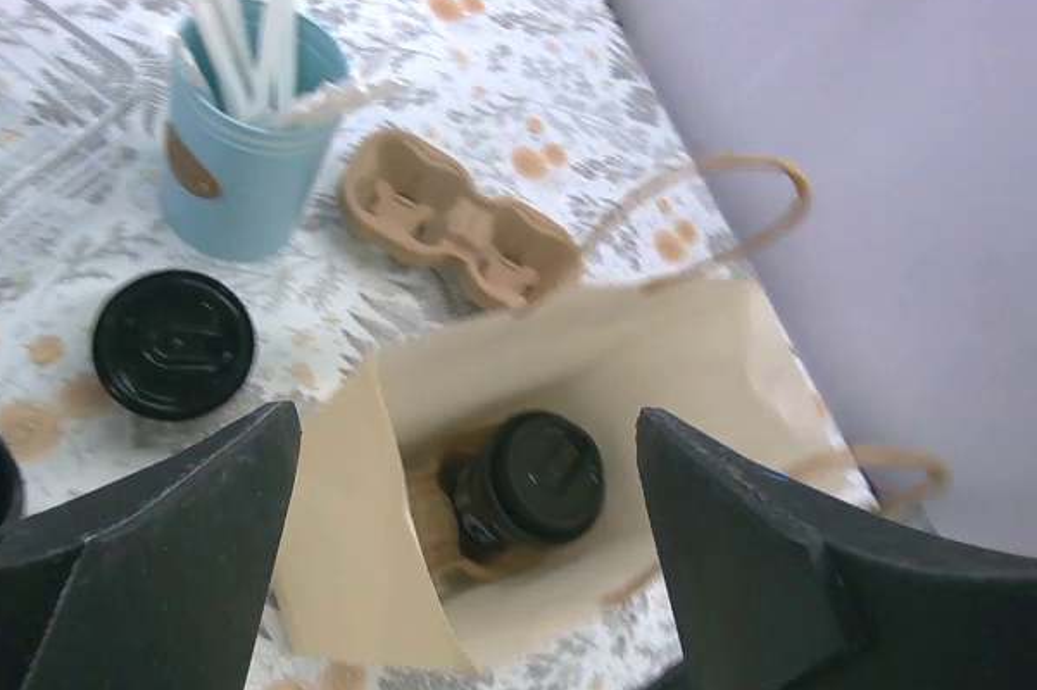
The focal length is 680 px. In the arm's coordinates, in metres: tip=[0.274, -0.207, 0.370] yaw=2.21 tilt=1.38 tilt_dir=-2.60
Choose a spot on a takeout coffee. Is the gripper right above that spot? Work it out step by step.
Takeout coffee: pixel (528, 490)
Going straight down, the gripper lands at: (224, 593)
Offset right in the picture ≈ 0.149 m
Offset up in the picture ≈ 0.054 m
Picture right, in the arm's axes = (cos(yaw), sin(yaw)) = (cos(2.21), sin(2.21)) = (-0.597, 0.803)
Picture up, in the arm's axes = (-sin(yaw), cos(yaw)) = (-0.803, -0.597)
Move = offset right × picture right + offset up × picture up = 0.149 × (-0.597, 0.803) + 0.054 × (-0.803, -0.597) = (-0.132, 0.087) m
New position = tip + move = (0.274, -0.207) + (-0.132, 0.087) = (0.142, -0.120) m
Length of the move = √((-0.132)² + 0.087²) = 0.158 m
Lined up (within 0.02 m)? 0.158 ≥ 0.02, so no
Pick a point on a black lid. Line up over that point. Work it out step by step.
Black lid: pixel (171, 333)
Going straight down, the gripper lands at: (224, 593)
Offset right in the picture ≈ -0.064 m
Offset up in the picture ≈ 0.136 m
Picture right, in the arm's axes = (cos(yaw), sin(yaw)) = (cos(2.21), sin(2.21)) = (-0.597, 0.803)
Picture up, in the arm's axes = (-sin(yaw), cos(yaw)) = (-0.803, -0.597)
Move = offset right × picture right + offset up × picture up = -0.064 × (-0.597, 0.803) + 0.136 × (-0.803, -0.597) = (-0.071, -0.133) m
New position = tip + move = (0.274, -0.207) + (-0.071, -0.133) = (0.203, -0.340) m
Length of the move = √((-0.071)² + (-0.133)²) = 0.151 m
Lined up already (within 0.02 m)? 0.151 ≥ 0.02, so no
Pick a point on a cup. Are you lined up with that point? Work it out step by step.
Cup: pixel (237, 183)
Going straight down, the gripper lands at: (224, 593)
Offset right in the picture ≈ -0.047 m
Offset up in the picture ≈ 0.232 m
Picture right, in the arm's axes = (cos(yaw), sin(yaw)) = (cos(2.21), sin(2.21)) = (-0.597, 0.803)
Picture up, in the arm's axes = (-sin(yaw), cos(yaw)) = (-0.803, -0.597)
Move = offset right × picture right + offset up × picture up = -0.047 × (-0.597, 0.803) + 0.232 × (-0.803, -0.597) = (-0.158, -0.176) m
New position = tip + move = (0.274, -0.207) + (-0.158, -0.176) = (0.116, -0.383) m
Length of the move = √((-0.158)² + (-0.176)²) = 0.237 m
Lined up (within 0.02 m)? 0.237 ≥ 0.02, so no
